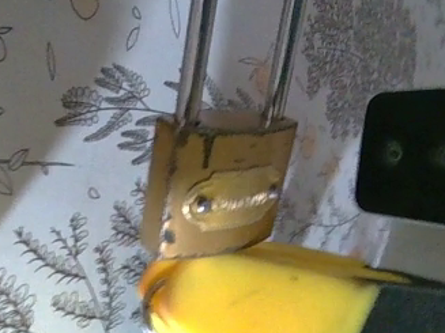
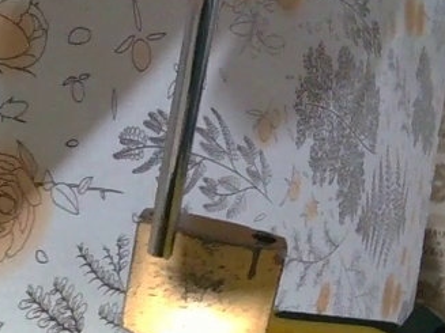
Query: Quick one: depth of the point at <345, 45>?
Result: roughly 31.5 cm
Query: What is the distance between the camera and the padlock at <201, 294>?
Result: roughly 10.3 cm
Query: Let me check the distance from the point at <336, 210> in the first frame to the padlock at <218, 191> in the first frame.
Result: roughly 18.0 cm
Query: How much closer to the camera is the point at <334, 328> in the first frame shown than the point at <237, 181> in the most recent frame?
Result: 11.3 cm
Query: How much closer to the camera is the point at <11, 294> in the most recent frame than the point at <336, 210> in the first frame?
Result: 15.3 cm
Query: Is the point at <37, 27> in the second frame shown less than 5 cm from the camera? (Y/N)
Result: N
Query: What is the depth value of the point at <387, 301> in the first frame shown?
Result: roughly 10.8 cm
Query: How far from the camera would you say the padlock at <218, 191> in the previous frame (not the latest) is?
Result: roughly 10.4 cm
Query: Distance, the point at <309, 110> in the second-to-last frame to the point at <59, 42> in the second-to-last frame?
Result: roughly 13.7 cm
